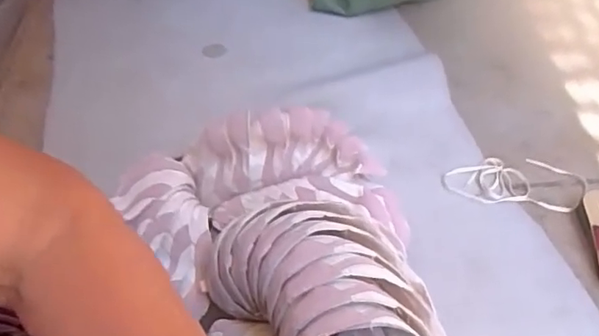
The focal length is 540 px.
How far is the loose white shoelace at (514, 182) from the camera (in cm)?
100.3
